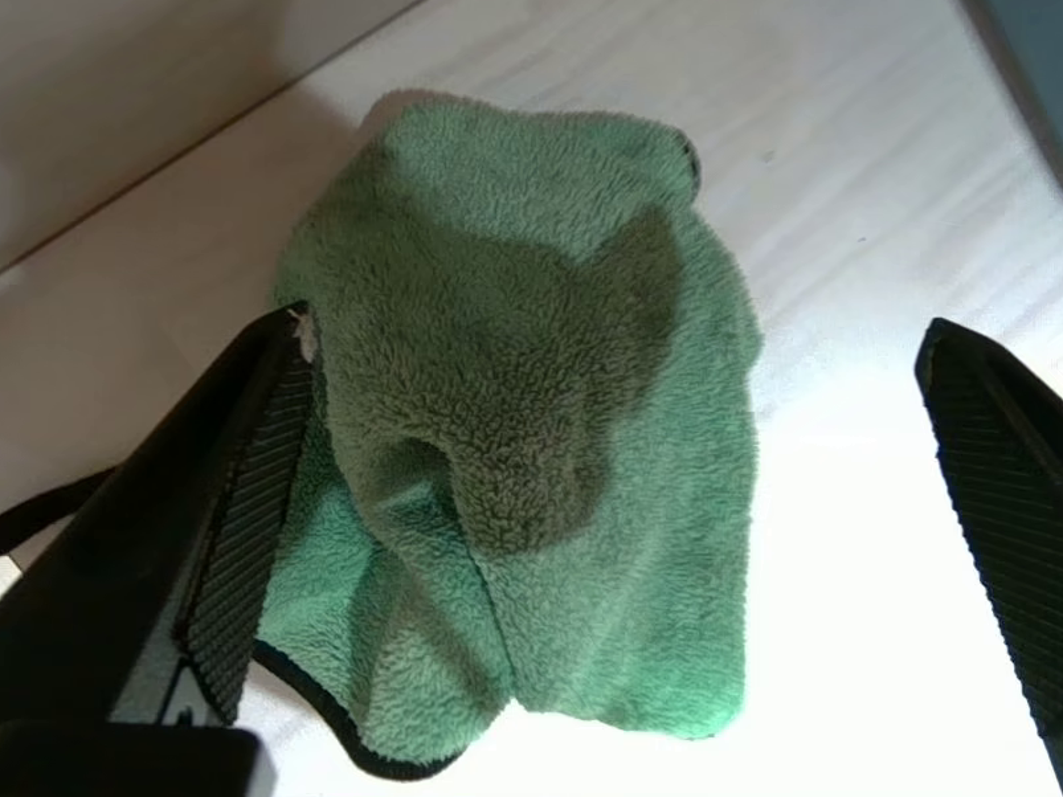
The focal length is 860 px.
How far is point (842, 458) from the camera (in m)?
0.267
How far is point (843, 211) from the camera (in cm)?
25.8
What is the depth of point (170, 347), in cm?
22.9
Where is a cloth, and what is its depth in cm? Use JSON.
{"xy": [512, 413], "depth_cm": 17.1}
